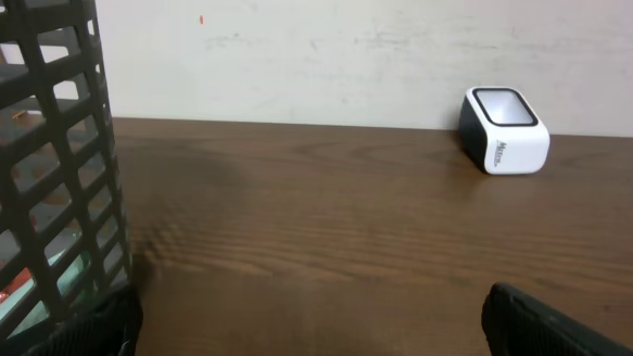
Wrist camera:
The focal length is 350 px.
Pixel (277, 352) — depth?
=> 25.4 cm
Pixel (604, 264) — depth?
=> 34.3 cm
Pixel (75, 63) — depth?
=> 17.7 cm
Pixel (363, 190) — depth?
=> 43.6 cm
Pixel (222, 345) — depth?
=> 25.6 cm
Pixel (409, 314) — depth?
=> 28.7 cm
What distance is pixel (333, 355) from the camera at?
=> 25.4 cm
